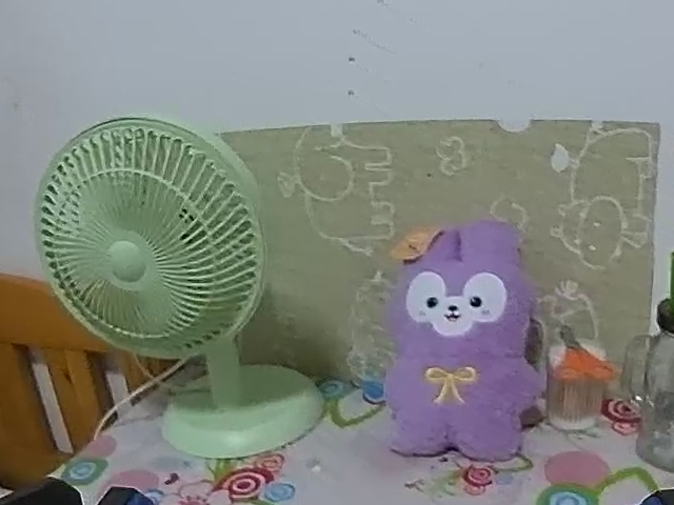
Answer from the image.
Is the x-value of the purple plush toy larger than that of the green desk fan in the image?
Answer: yes
Going from the bottom of the image toward the top, which do you get to later: the purple plush toy or the green desk fan?
Answer: the green desk fan
With the camera turning leftward, would whatever is at the centre of the current view leave the shot later or earlier than the green desk fan?
Answer: earlier
